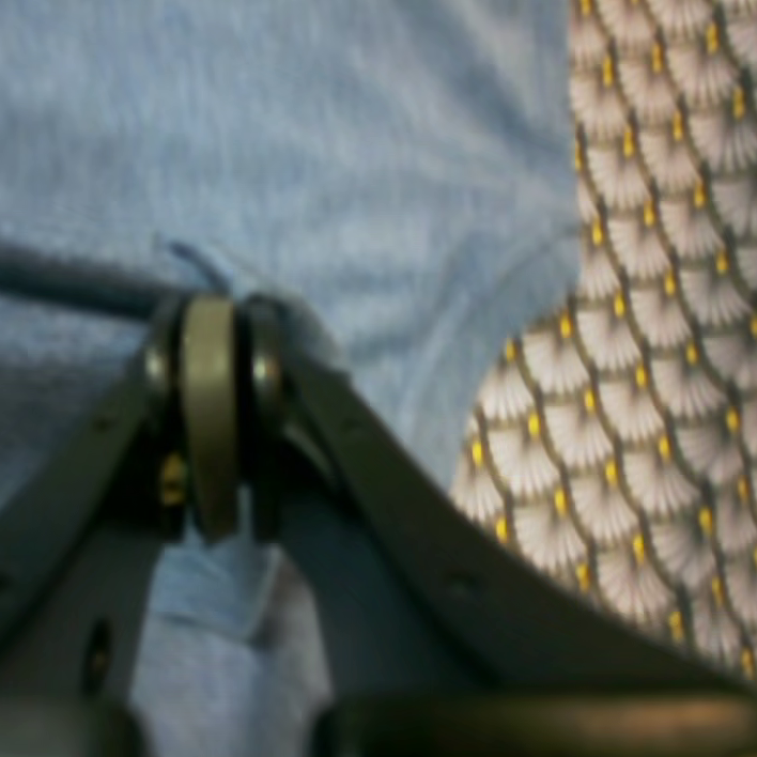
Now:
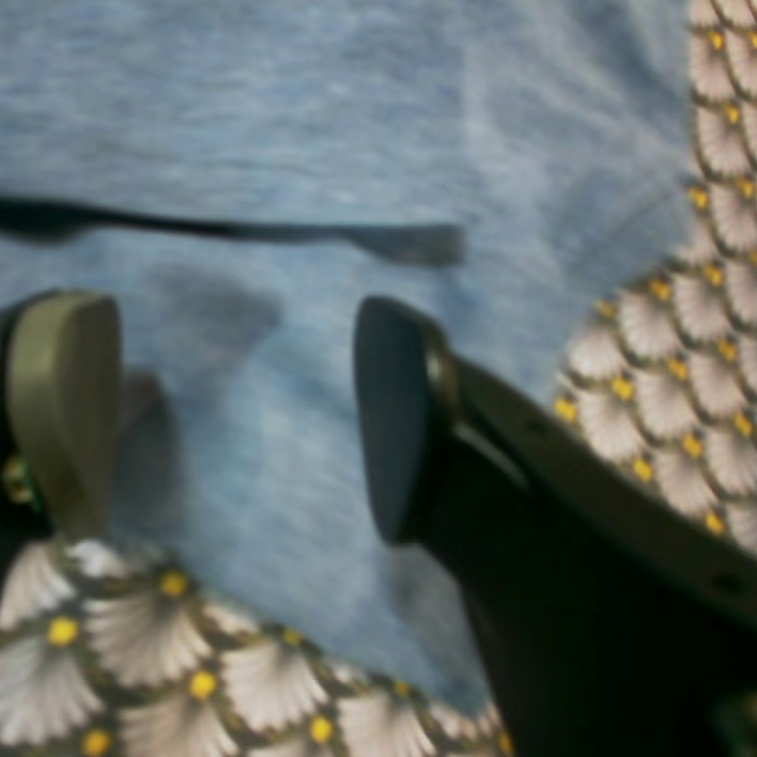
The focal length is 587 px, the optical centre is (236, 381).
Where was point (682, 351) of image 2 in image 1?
[590, 381]
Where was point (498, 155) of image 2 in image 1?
[375, 235]
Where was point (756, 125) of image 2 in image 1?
[657, 151]
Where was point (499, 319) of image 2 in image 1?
[384, 384]
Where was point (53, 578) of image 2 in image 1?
hidden
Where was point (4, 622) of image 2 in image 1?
out of view
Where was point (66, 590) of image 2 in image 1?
hidden
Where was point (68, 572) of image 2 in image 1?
hidden
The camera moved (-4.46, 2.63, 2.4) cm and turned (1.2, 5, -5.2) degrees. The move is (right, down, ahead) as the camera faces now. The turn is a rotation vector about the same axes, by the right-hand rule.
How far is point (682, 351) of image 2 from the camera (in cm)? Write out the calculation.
In image 1: (590, 381)
Lens distortion: small
With the camera's turn undone = (590, 381) rotated by (-1.2, -5, 5.2) degrees = (522, 421)
Parallax in x = 522 - 682 = -160 px
Pixels from centre = 522 - 236 = 286 px
Depth = (focal length * move right - pixels from centre * move ahead) / parallax = (587 * (-4.46) - 286 * 2.4) / (-160) = (-2618.02 - 686.4) / (-160) = -3304.42 / (-160) = 20.7 cm
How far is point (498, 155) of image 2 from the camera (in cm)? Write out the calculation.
In image 1: (375, 235)
Lens distortion: small
With the camera's turn undone = (375, 235) rotated by (-1.2, -5, 5.2) degrees = (333, 261)
Parallax in x = 333 - 498 = -165 px
Pixels from centre = 333 - 236 = 97 px
Depth = (focal length * move right - pixels from centre * move ahead) / parallax = (587 * (-4.46) - 97 * 2.4) / (-165) = (-2618.02 - 232.8) / (-165) = -2850.82 / (-165) = 17.3 cm
